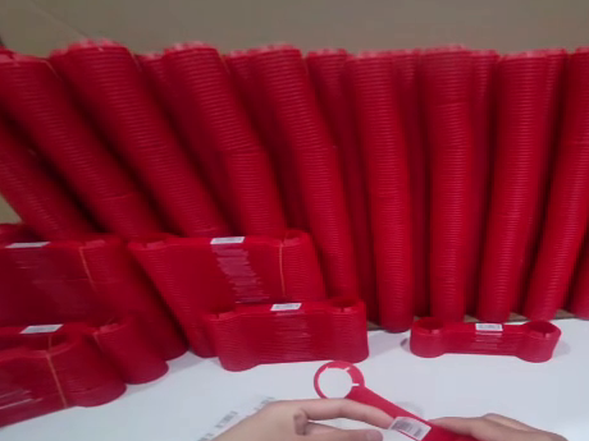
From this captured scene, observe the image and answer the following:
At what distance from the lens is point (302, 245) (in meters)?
0.380

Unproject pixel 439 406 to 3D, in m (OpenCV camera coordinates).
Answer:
(0.116, 0.207, 0.293)

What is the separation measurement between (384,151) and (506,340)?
260 millimetres

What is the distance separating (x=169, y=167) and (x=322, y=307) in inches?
7.73

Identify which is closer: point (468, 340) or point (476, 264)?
point (468, 340)

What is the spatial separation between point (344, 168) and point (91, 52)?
0.626ft

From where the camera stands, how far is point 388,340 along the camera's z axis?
16.34 inches

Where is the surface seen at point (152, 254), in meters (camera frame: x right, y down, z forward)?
(-0.115, 0.042, 0.391)

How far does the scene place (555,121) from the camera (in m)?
0.350

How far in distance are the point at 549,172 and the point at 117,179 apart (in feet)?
1.239

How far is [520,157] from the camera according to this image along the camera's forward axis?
1.141 ft

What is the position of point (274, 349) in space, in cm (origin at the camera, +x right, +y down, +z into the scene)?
(-2.4, 16.8, 39.8)

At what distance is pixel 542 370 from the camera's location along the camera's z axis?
316mm

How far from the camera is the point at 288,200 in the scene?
16.00 inches

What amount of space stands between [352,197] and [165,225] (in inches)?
6.76

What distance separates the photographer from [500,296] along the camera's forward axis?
40.4 centimetres

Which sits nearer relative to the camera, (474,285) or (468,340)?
(468,340)

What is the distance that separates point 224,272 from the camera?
40.0 centimetres

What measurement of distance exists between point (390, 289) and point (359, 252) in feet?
0.207

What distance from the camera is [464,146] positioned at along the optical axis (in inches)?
14.02
